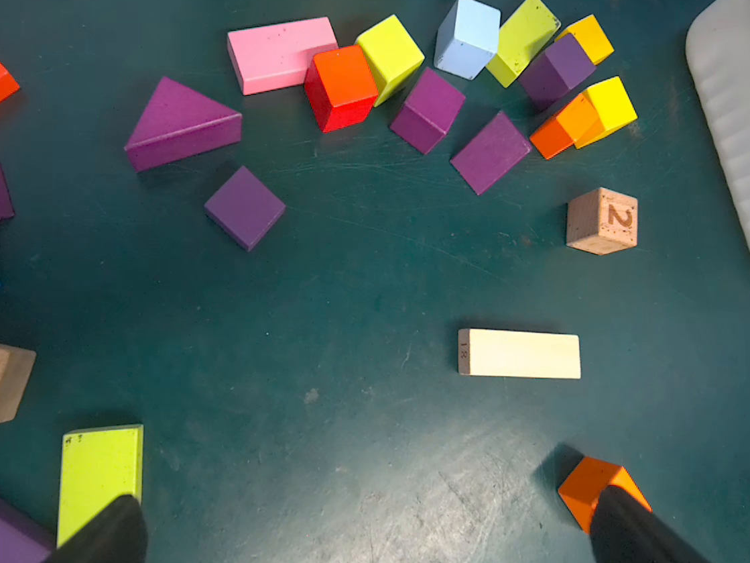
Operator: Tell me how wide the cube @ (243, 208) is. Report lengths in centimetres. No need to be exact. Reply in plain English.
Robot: Side to side, the width of the cube @ (243, 208) is about 3 cm.
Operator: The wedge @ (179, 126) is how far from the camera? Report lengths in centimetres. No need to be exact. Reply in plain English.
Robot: From the lens, the wedge @ (179, 126) is about 22 cm away.
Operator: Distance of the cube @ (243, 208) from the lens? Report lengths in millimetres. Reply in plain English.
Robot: From where the picture was taken, the cube @ (243, 208) is about 231 mm away.
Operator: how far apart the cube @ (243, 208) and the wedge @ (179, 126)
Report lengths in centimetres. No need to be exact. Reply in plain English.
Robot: Between the cube @ (243, 208) and the wedge @ (179, 126), the distance is 5 cm.
